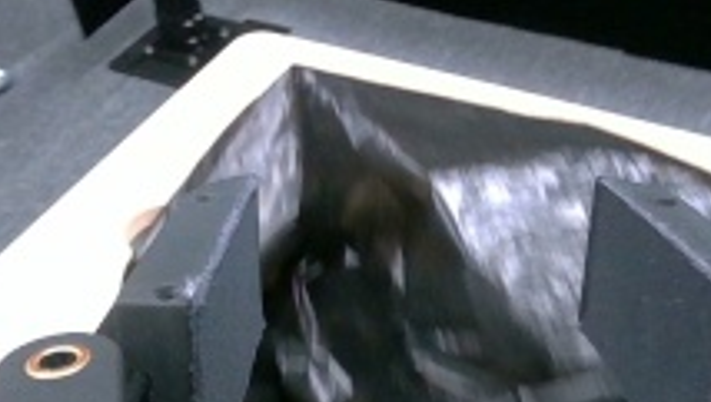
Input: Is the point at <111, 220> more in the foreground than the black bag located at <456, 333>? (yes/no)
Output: No.
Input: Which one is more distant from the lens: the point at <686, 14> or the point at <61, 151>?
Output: The point at <61, 151>.
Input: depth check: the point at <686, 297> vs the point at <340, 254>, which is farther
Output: The point at <340, 254>.
